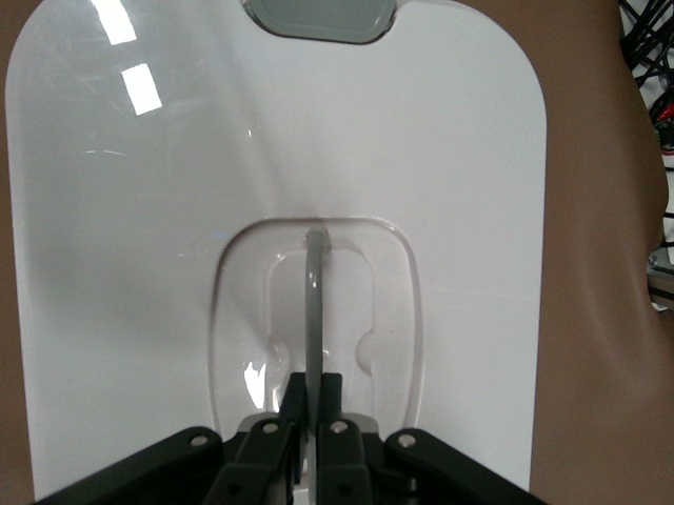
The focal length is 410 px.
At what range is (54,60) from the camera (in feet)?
0.56

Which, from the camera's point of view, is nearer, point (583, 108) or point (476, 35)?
point (476, 35)

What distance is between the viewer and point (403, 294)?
0.21 m

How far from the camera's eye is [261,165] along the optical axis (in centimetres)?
19.3

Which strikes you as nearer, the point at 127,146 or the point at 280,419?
the point at 280,419

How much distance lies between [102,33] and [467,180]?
0.592ft

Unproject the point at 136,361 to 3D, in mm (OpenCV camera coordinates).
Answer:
(-96, 49, 190)

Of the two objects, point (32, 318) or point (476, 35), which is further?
point (476, 35)

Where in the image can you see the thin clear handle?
[314,283]

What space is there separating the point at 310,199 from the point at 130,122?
8.7 cm

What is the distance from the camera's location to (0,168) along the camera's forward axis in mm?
192

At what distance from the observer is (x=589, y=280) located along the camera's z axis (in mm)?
514

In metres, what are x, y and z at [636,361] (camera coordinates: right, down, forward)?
(0.394, 0.139, 0.538)

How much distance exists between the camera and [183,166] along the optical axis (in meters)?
0.19

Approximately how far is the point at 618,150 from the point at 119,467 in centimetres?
57.8

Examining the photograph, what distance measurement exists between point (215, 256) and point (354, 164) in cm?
8.1

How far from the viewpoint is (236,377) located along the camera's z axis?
0.19m

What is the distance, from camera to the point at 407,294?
21.0cm
